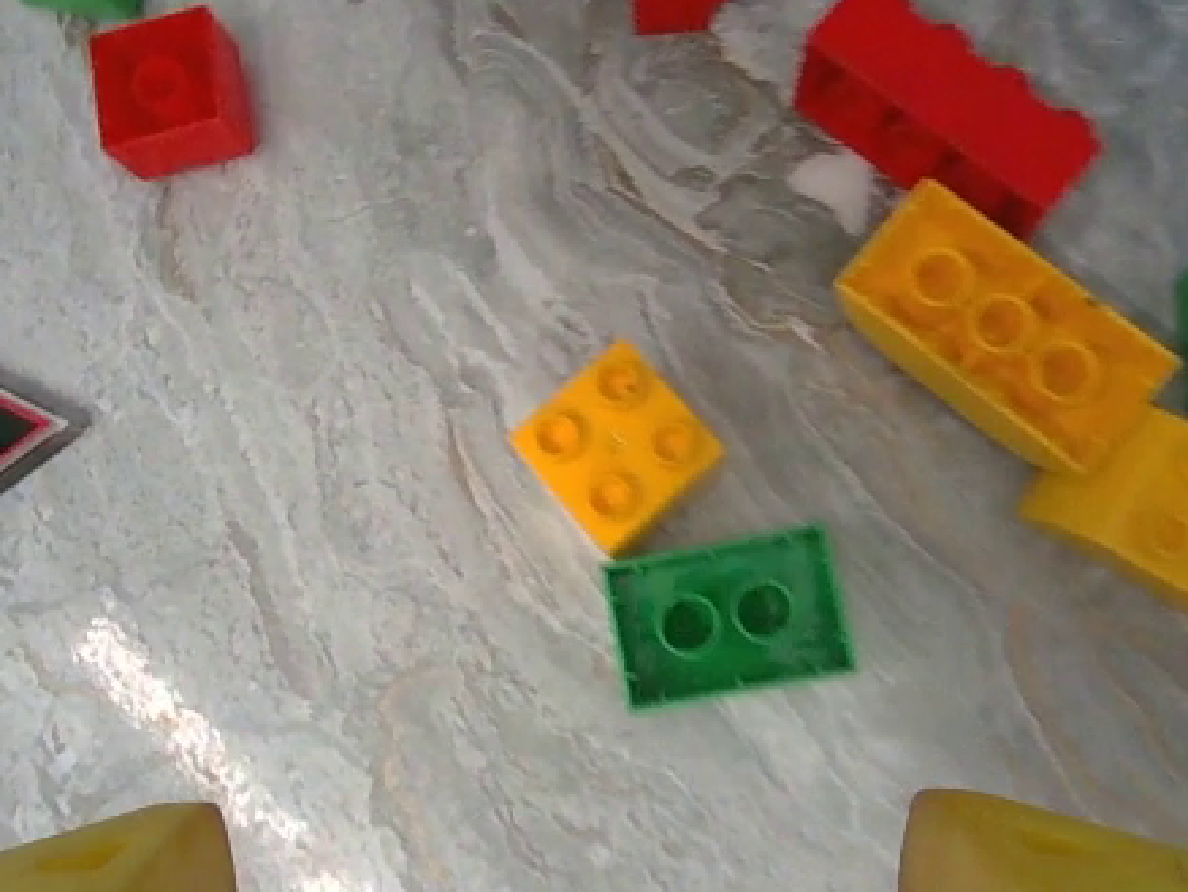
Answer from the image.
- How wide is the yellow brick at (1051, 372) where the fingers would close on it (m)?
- It measures about 0.035 m.
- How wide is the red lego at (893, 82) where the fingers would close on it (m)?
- It measures about 0.033 m.
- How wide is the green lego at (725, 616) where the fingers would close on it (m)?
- It measures about 0.030 m.
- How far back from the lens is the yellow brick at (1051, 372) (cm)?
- About 22.2 cm from the camera.
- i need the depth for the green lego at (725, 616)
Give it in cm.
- Estimated at 22.4 cm.
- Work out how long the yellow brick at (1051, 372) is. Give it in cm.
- Maybe 6.5 cm.
